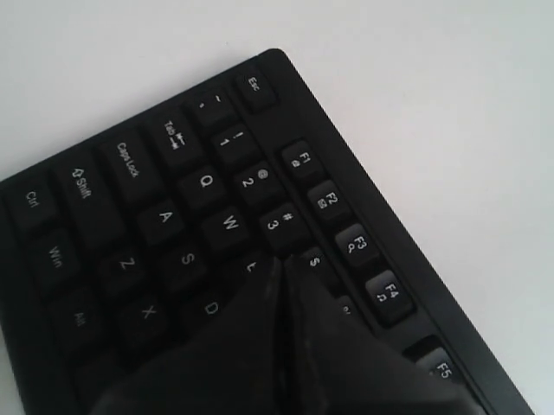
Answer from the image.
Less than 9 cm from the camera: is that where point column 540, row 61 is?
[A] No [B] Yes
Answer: [A] No
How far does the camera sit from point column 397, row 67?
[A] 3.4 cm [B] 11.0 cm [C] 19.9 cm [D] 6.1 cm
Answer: [C] 19.9 cm
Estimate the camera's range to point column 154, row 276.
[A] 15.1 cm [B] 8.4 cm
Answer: [A] 15.1 cm
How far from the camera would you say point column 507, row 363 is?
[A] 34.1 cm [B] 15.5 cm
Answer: [B] 15.5 cm
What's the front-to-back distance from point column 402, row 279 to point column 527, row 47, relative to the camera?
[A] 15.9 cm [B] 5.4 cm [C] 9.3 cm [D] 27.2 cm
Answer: [B] 5.4 cm
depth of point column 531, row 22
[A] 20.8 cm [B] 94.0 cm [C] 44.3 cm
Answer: [A] 20.8 cm
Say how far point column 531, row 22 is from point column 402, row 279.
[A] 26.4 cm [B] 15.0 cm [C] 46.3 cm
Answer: [B] 15.0 cm
